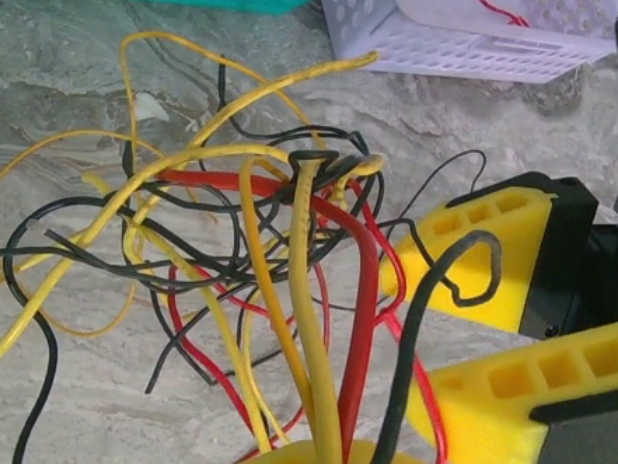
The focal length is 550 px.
[INFO] camera-to-pixel [10, 230] distance: 27.1 cm
[INFO] pixel [161, 433] / pixel [69, 440] distance: 4.4 cm
[INFO] deeper of pixel [614, 352] and pixel [593, 258]: Pixel [593, 258]
[INFO] depth at pixel [69, 440]: 25.7 cm
[INFO] pixel [174, 49] range from camera: 34.2 cm
